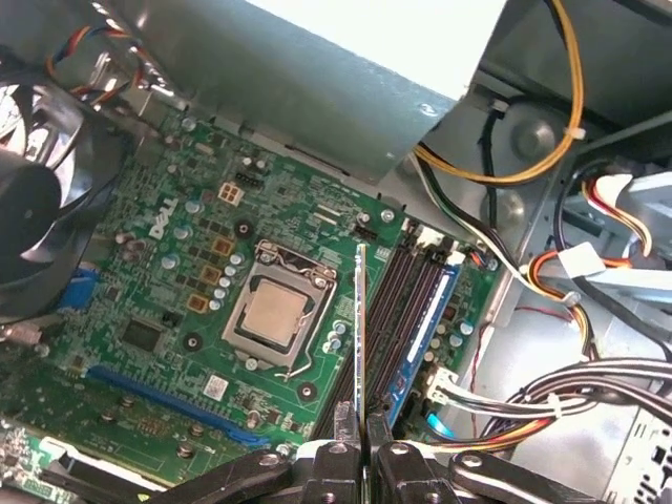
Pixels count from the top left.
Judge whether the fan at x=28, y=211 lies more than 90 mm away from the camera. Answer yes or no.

yes

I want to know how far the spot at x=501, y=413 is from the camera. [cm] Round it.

21 cm

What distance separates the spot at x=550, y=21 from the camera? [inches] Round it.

8 in

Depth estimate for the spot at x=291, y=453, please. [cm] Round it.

25 cm

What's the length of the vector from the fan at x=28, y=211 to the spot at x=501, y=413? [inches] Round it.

9 in

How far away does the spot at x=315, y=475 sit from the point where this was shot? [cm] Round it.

9 cm

